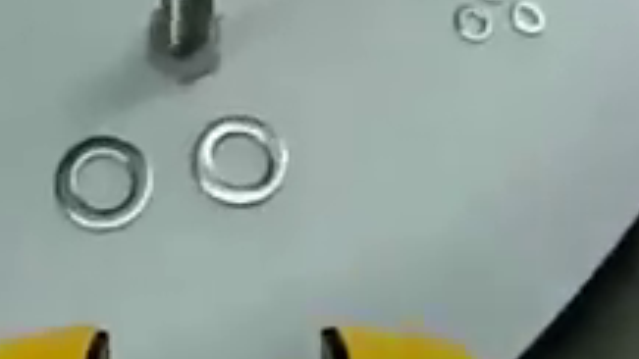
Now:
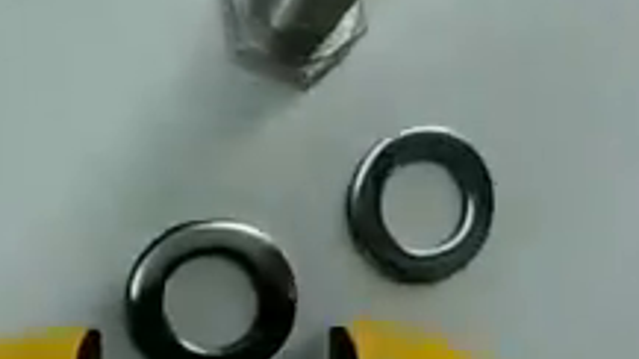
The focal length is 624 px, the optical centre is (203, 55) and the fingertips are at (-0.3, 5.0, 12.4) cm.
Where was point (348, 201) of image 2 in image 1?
[194, 149]
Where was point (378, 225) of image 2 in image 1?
[210, 167]
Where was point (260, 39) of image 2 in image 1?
[162, 51]
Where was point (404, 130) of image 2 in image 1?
[237, 115]
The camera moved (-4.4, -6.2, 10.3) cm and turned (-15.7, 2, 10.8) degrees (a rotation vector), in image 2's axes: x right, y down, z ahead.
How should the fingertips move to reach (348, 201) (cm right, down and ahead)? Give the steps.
Match in image 1: (194, 149)
Lens distortion: small
With the camera's turn undone = (194, 149) rotated by (15.7, -2, -10.8) degrees = (174, -20)
Parallax in y = -20 − 201 = -221 px
Pixels from centre = -20 − 55 = -75 px
Depth = (focal length × move down − pixels from centre × move ahead) ÷ parallax = (624 × (-6.2) − (-75) × 10.3) ÷ (-221) = (-3868.8 − (-772.5)) ÷ (-221) = -3096.3 ÷ (-221) = 14.0 cm
Right of the camera ≈ 3.4 cm
Down from the camera ≈ 3.4 cm
Offset = (right, down, depth) − fingertips = (3.4, 3.4, 14.0) − (-0.3, 5.0, 12.4) = (3.7, -1.6, 1.6) cm
Is that point where the fingertips would close? no
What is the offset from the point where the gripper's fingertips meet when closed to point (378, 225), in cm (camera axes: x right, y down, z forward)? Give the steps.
Match in image 1: (210, 167)
Lens distortion: noticeable, but triangulation still works here
With the camera's turn undone = (210, 167) rotated by (15.7, -2, -10.8) degrees = (193, -6)
Parallax in y = -6 − 225 = -231 px
Pixels from centre = -6 − 55 = -61 px
Depth = (focal length × move down − pixels from centre × move ahead) ÷ parallax = (624 × (-6.2) − (-61) × 10.3) ÷ (-231) = (-3868.8 − (-628.3)) ÷ (-231) = -3240.5 ÷ (-231) = 14.0 cm
Right of the camera ≈ 4.1 cm
Down from the camera ≈ 4.0 cm
Offset = (right, down, depth) − fingertips = (4.1, 4.0, 14.0) − (-0.3, 5.0, 12.4) = (4.4, -1.0, 1.6) cm
Is that point where the fingertips would close? no
